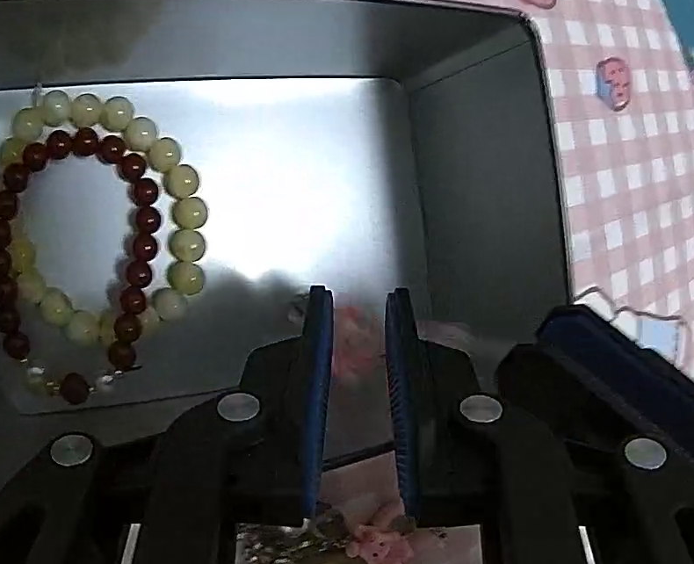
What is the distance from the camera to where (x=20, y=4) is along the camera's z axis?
2.91 inches

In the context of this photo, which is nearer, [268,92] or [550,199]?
[550,199]

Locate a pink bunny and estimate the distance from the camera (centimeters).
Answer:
[376,553], 17.2 centimeters

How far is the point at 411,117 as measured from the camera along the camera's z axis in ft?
0.581

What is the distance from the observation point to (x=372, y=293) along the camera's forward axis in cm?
17.7

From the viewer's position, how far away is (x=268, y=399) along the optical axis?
0.290ft

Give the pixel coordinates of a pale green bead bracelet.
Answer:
(187, 211)

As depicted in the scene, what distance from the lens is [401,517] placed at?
0.184m

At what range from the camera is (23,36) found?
0.089 m

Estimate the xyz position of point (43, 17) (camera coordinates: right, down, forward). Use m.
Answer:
(-0.059, -0.047, 0.082)

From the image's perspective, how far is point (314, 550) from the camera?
0.171 meters

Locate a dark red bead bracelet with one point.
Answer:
(7,211)

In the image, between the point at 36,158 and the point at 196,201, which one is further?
the point at 196,201

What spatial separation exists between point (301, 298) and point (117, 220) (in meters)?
0.059

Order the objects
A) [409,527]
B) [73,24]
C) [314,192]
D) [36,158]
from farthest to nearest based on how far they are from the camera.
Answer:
[409,527] > [314,192] > [36,158] > [73,24]

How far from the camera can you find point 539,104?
12.1cm

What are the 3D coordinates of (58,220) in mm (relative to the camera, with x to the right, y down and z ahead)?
(-80, -14, 134)

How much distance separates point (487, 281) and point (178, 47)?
10.7cm

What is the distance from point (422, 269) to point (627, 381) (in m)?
0.093

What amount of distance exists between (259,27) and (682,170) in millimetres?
251
